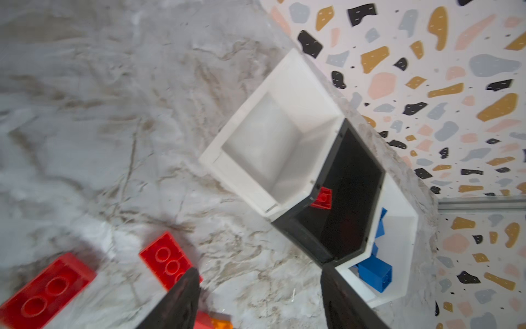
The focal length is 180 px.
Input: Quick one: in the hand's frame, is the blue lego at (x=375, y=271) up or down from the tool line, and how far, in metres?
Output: down 0.175 metres
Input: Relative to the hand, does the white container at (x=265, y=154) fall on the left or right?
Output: right
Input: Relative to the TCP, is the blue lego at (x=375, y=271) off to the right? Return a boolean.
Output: true
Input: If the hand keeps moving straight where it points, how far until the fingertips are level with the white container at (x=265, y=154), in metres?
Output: 0.210 metres
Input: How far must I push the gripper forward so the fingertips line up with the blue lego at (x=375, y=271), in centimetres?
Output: 13.5 centimetres
